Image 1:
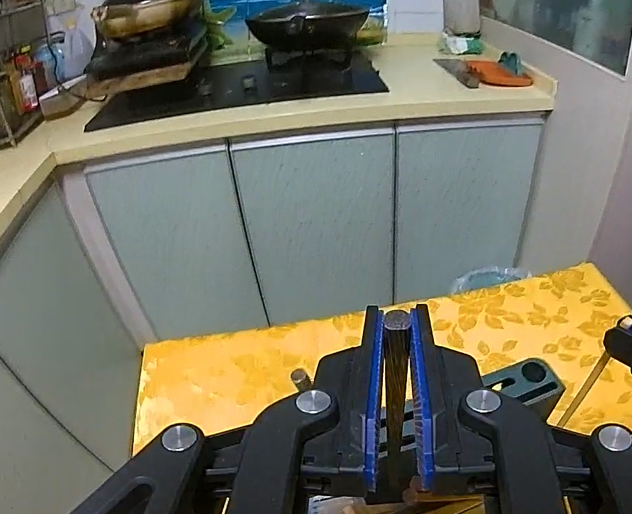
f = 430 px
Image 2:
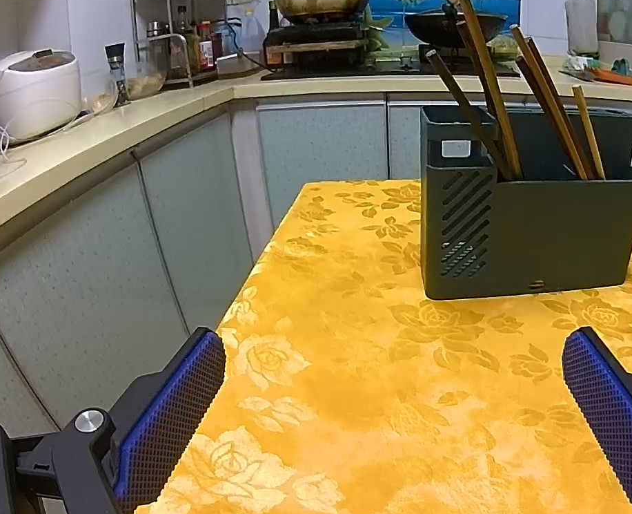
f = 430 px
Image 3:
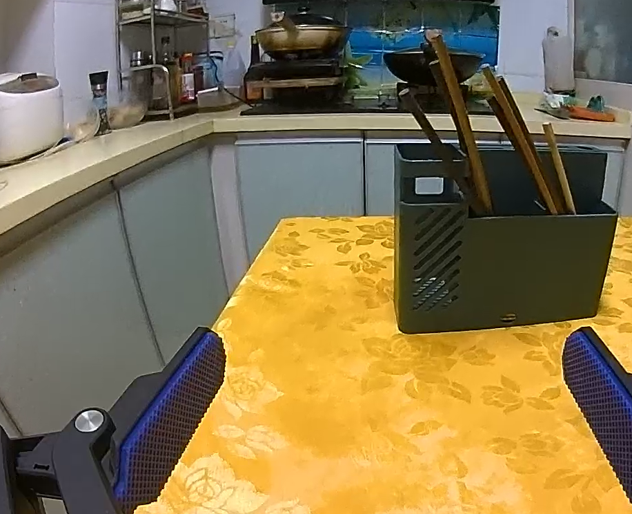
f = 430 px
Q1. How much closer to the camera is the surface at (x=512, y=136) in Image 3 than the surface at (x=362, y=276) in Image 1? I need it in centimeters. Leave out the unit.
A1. 85.4

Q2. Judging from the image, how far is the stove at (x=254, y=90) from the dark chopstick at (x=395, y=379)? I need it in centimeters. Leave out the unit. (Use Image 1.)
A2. 94.6

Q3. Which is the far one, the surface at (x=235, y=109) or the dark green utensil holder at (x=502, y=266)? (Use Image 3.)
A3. surface at (x=235, y=109)

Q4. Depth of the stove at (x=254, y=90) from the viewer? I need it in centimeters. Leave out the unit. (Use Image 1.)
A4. 94.6

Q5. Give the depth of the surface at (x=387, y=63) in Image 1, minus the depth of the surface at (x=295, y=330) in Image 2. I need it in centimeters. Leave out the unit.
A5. 72.7

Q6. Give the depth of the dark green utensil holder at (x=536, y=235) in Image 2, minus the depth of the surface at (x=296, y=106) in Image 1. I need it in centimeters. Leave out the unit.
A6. -52.8

